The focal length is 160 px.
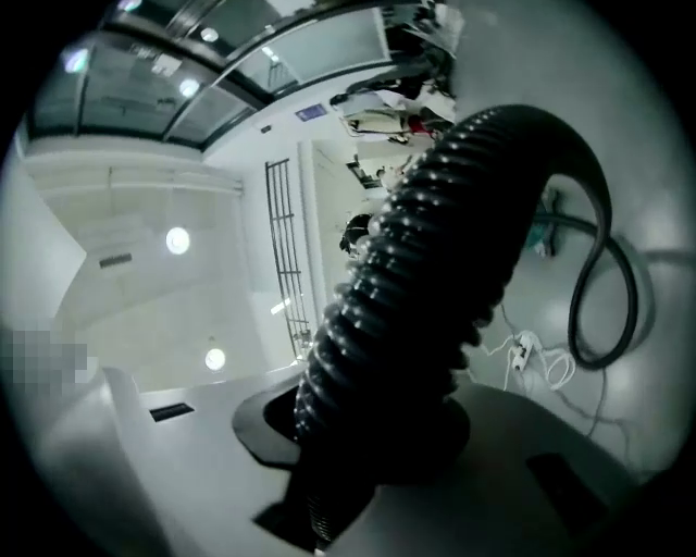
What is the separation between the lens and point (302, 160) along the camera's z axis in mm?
2948

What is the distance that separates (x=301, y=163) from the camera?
117.03 inches

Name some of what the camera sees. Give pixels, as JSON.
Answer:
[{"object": "hose", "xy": [435, 284]}]

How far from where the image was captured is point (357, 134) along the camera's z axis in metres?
2.422
